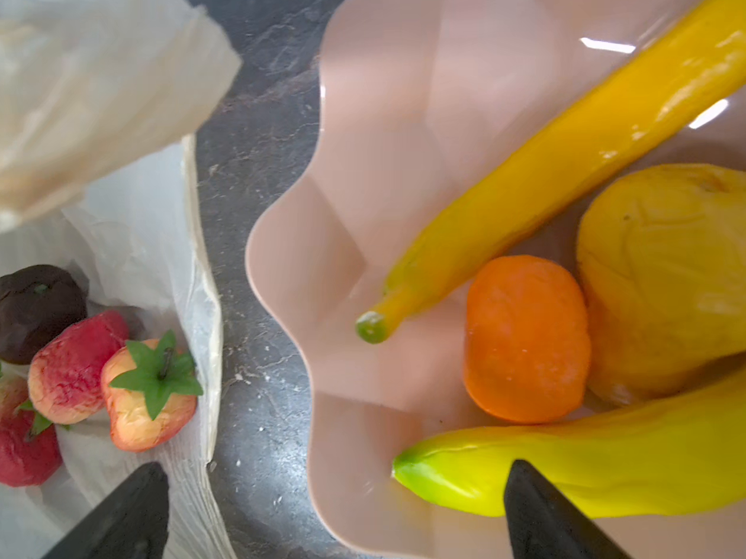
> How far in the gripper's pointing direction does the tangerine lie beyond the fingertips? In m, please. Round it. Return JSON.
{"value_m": 0.05}
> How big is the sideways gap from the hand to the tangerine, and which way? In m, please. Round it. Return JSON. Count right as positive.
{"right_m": 0.06}
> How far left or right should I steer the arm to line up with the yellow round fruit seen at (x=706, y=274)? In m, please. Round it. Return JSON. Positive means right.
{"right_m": 0.10}
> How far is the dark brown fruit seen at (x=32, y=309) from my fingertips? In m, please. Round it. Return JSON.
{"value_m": 0.26}
